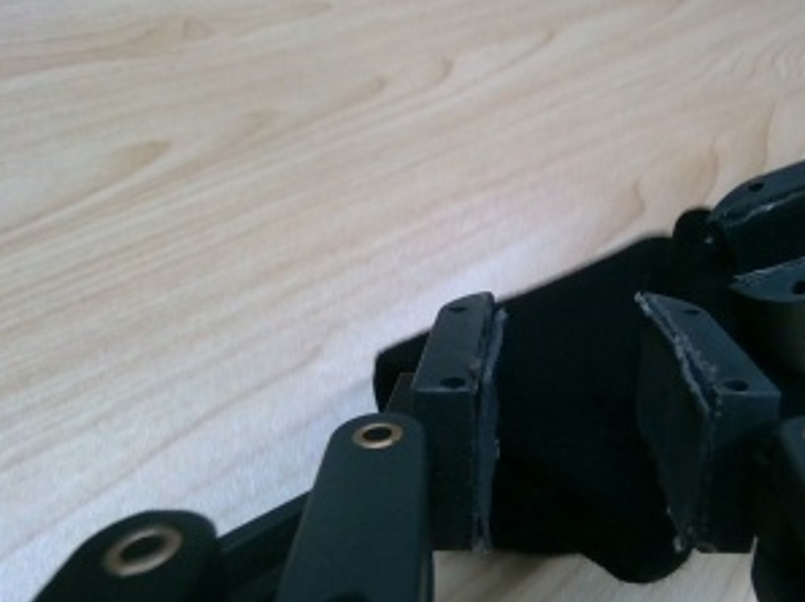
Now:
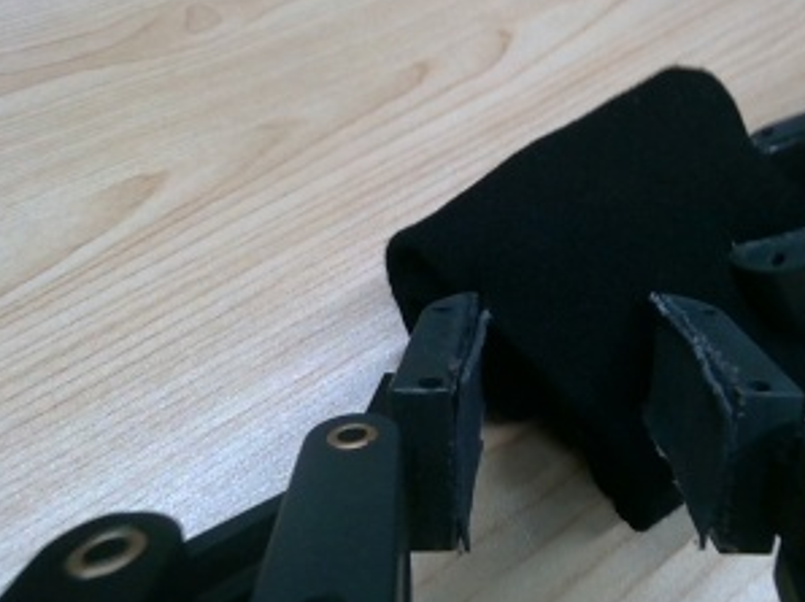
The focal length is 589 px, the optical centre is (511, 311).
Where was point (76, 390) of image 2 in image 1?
[101, 289]
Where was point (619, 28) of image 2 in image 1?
[538, 66]
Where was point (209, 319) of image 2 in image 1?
[209, 247]
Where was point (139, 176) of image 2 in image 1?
[147, 142]
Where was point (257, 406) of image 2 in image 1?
[250, 307]
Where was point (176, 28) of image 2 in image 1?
[176, 35]
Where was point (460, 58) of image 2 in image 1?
[412, 77]
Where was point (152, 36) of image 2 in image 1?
[155, 39]
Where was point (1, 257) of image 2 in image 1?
[32, 192]
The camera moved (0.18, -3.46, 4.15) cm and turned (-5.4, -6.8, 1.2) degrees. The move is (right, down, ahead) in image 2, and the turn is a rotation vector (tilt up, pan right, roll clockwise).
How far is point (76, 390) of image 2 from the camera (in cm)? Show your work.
In image 1: (101, 289)
Lens distortion: small
Without the rotation = (101, 289) rotated by (5.4, 6.8, -1.2) degrees = (194, 244)
Parallax in y = 244 - 390 = -146 px
Pixels from centre = 244 - 311 = -67 px
Depth = (focal length * move down - pixels from centre * move ahead) / parallax = (589 * (-3.46) - (-67) * 4.15) / (-146) = (-2037.94 - (-278.05)) / (-146) = -1759.89 / (-146) = 12.1 cm
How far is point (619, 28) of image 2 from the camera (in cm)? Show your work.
In image 1: (538, 66)
Lens distortion: small
Without the rotation = (538, 66) rotated by (5.4, 6.8, -1.2) degrees = (606, -7)
Parallax in y = -7 - 28 = -35 px
Pixels from centre = -7 - 311 = -318 px
Depth = (focal length * move down - pixels from centre * move ahead) / parallax = (589 * (-3.46) - (-318) * 4.15) / (-35) = (-2037.94 - (-1319.7)) / (-35) = -718.24 / (-35) = 20.5 cm
